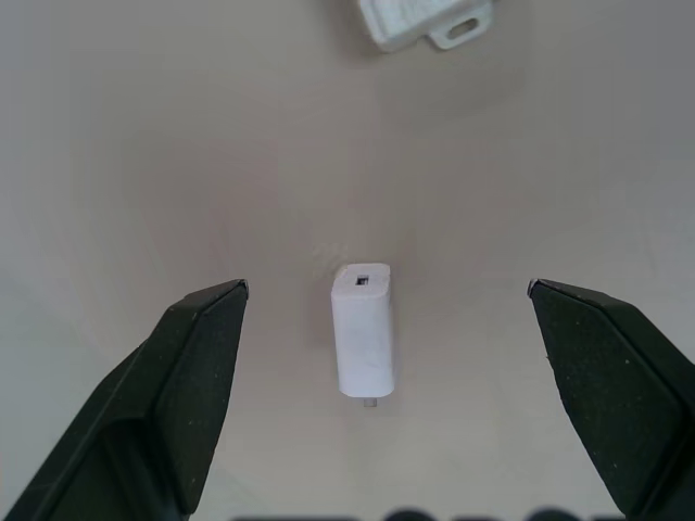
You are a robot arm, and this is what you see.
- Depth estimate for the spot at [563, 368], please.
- 9.0 cm
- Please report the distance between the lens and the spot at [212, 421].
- 7.8 cm
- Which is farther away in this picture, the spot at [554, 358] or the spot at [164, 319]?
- the spot at [554, 358]
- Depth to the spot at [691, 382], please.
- 6.1 cm
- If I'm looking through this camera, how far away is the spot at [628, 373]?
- 6.8 cm
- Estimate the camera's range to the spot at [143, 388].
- 6.1 cm
